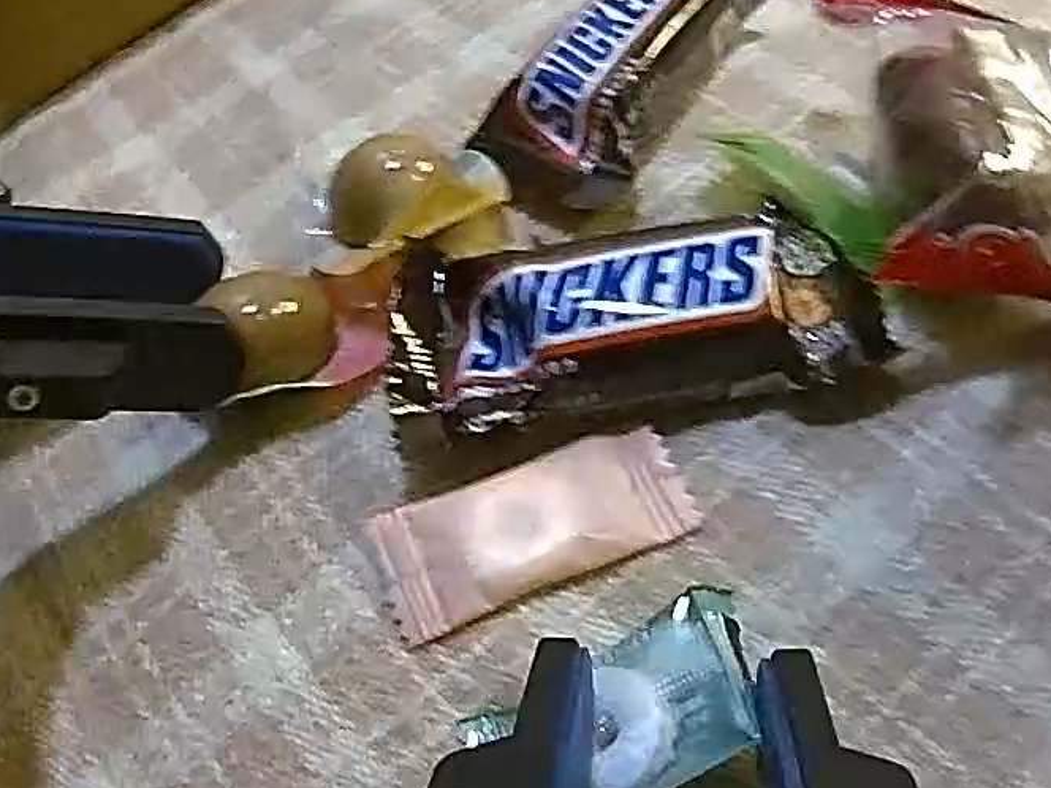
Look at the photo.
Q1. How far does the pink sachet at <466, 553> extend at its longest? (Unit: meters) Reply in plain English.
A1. I'd say 0.048 m.

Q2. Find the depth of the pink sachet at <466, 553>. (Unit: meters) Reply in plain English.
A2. About 0.144 m.

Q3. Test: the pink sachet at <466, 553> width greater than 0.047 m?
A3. No.

